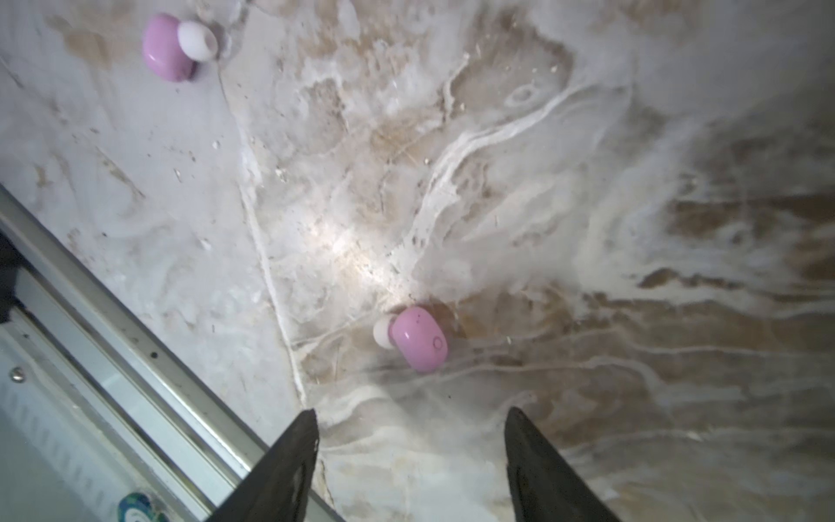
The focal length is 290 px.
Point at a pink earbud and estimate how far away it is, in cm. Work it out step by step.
Position in the image: (410, 330)
Opposite edges: (385, 316), (446, 357)
Apparent span = √((446 - 385)² + (357 - 316)²) = 73 px
Real span ≈ 2.7 cm
Distance = focal length · real span / apparent span = 290 · 2.7 / 73 = 10.7 cm
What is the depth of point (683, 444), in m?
0.093
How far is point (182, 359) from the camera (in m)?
0.150
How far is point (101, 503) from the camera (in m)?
0.186
